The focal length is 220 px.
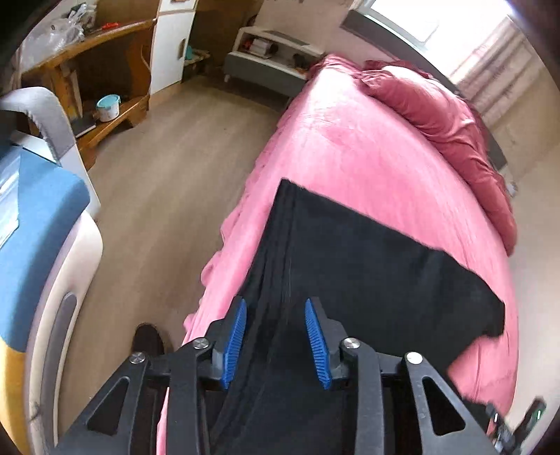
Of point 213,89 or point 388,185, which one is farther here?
point 213,89

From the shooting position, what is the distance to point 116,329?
0.48 m

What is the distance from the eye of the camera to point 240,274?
187mm

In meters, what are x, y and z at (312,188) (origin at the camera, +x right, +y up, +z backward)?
(0.052, 0.077, -0.284)

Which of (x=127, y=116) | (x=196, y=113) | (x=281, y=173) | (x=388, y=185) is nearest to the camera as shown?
(x=281, y=173)

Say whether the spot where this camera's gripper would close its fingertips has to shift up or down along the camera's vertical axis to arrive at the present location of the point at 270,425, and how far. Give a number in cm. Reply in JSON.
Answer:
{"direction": "down", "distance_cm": 11.4}

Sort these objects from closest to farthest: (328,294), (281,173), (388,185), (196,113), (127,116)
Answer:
(328,294)
(281,173)
(388,185)
(127,116)
(196,113)

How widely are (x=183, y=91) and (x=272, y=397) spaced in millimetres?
1519

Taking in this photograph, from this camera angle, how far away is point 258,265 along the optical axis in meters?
0.19

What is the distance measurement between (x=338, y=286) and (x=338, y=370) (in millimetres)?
148

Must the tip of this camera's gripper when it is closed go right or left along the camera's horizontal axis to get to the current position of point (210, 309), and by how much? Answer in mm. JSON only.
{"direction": "left", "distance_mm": 54}

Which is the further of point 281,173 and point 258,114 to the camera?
point 258,114

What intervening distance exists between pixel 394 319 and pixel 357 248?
0.10m

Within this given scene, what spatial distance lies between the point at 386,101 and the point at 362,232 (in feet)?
2.60

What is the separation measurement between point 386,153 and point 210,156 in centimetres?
71.5

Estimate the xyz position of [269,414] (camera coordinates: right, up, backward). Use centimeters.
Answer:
(-0.4, -13.9, -13.5)

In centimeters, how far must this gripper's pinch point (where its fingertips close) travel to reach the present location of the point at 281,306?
4.8

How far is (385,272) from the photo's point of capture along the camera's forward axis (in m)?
0.23

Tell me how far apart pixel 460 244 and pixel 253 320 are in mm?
555

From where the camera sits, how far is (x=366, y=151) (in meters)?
0.39

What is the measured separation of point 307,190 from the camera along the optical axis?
249 millimetres

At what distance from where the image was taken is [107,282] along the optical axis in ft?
1.70

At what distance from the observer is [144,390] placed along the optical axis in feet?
0.17

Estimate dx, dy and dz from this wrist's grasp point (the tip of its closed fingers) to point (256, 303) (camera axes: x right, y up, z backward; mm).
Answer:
(-14, -13, -38)

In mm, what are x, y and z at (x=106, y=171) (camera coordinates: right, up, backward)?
(-700, 305, -652)

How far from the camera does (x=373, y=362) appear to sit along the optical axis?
0.204 ft

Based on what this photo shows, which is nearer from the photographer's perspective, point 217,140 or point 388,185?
point 388,185
